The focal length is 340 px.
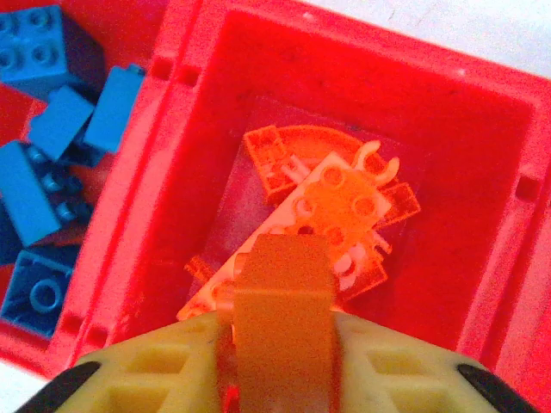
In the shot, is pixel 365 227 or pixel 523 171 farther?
pixel 365 227

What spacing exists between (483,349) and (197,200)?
0.376ft

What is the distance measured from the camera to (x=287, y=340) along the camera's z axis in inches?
2.73

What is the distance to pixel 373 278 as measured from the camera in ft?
0.510

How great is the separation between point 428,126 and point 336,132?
42 millimetres

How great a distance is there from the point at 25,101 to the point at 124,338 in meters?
0.150

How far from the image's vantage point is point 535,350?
0.100 metres

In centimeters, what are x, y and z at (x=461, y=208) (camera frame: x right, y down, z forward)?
(7.1, 0.1, 12.8)

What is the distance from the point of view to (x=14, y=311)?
148 mm

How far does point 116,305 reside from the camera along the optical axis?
4.25 inches

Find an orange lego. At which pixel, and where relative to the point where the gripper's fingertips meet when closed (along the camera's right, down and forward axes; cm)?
(284,319), offset (0.1, -1.1, -2.6)

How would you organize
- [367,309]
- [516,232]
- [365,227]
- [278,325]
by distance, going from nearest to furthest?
[278,325]
[516,232]
[365,227]
[367,309]

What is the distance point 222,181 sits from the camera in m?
0.171

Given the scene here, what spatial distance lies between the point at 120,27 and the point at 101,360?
6.72 inches

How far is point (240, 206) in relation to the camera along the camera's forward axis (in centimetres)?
18.1

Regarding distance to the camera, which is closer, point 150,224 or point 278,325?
point 278,325

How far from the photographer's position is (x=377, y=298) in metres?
0.176

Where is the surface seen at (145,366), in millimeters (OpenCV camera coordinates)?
(-27, 34, 72)
